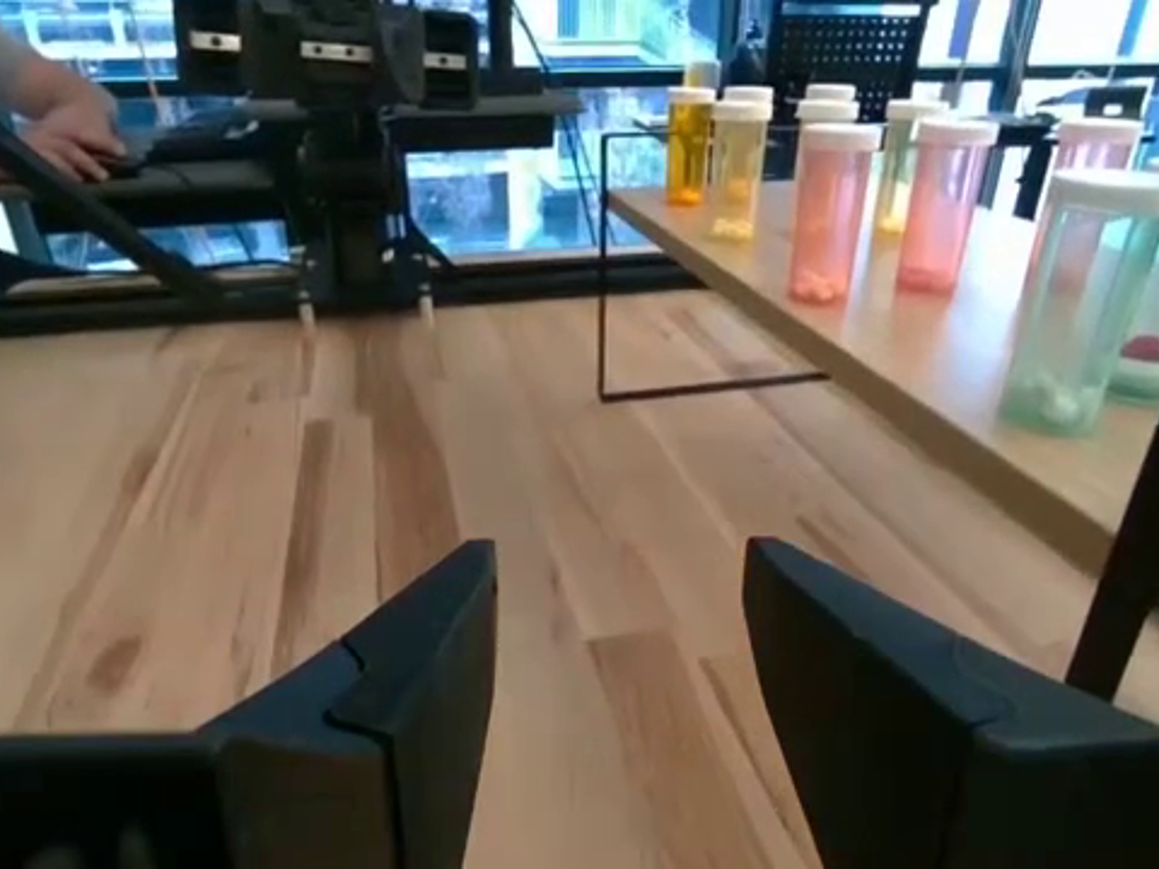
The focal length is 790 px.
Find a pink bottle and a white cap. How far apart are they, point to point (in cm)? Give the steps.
Pink bottle: at (954, 136), depth ≈ 27.5 cm
White cap: at (1119, 191), depth ≈ 17.0 cm
Offset across the image ≈ 5.5 cm
Depth offset = 27.5 - 17.0 = 10.5 cm
Distance = √(offset across the image² + depth offset²) = √(5.5² + 10.5²) = 11.9 cm
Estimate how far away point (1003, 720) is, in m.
0.060
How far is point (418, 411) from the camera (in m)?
0.543
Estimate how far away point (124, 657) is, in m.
0.331
